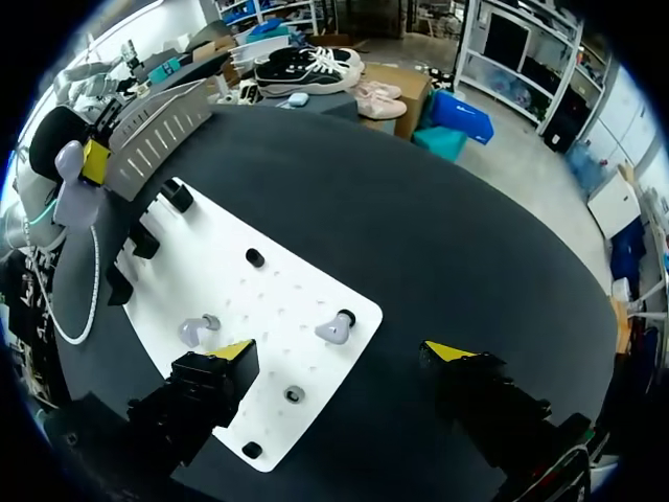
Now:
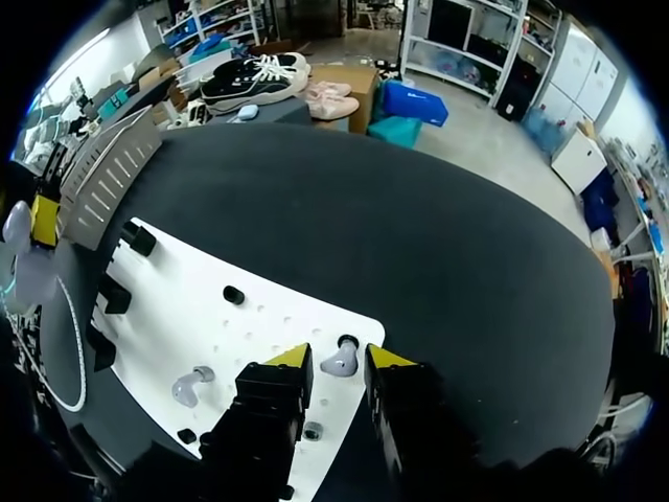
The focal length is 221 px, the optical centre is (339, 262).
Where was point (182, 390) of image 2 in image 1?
[187, 330]
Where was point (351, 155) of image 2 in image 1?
[386, 154]
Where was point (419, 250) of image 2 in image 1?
[431, 251]
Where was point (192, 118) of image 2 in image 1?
[243, 96]
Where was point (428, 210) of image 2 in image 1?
[447, 217]
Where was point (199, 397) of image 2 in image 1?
[200, 342]
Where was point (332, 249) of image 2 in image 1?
[351, 234]
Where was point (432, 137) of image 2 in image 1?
[475, 154]
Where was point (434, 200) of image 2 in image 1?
[455, 208]
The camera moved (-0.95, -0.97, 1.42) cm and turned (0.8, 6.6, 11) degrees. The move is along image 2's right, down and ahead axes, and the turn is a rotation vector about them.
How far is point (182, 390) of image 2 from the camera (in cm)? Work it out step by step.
Match in image 1: (187, 330)
Lens distortion: too large to triangulate
Depth by eye ≈ 8.7 cm
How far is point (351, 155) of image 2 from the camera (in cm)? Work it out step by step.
Match in image 1: (386, 154)
Lens distortion: too large to triangulate
Depth by eye ≈ 19.8 cm
